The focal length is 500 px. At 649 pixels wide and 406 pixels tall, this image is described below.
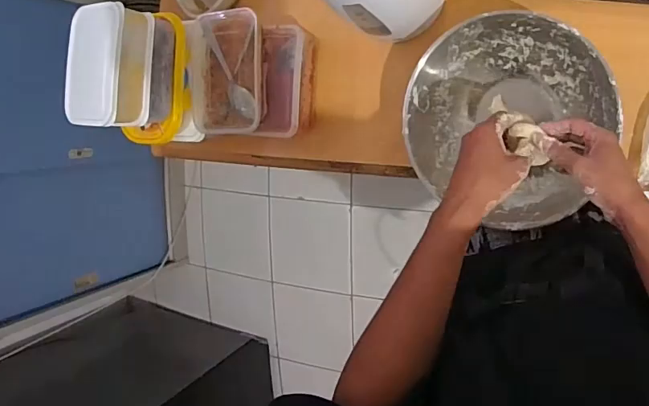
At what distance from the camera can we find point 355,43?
0.73 metres

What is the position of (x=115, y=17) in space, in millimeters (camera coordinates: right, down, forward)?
(-272, -211, 546)

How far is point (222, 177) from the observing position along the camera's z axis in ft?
5.66

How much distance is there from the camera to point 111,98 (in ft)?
1.86

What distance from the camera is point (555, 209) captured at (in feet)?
1.87

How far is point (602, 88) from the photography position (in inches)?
20.56

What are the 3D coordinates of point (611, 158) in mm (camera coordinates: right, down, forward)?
(282, -40, 430)

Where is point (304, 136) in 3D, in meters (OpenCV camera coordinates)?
(-0.032, -0.101, 0.765)

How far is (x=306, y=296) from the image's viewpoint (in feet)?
5.41

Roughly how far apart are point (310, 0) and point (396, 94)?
21.2 centimetres

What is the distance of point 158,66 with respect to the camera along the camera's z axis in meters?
0.64

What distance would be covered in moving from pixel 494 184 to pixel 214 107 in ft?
1.43

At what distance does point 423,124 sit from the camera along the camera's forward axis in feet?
2.08

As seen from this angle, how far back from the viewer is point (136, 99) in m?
0.62
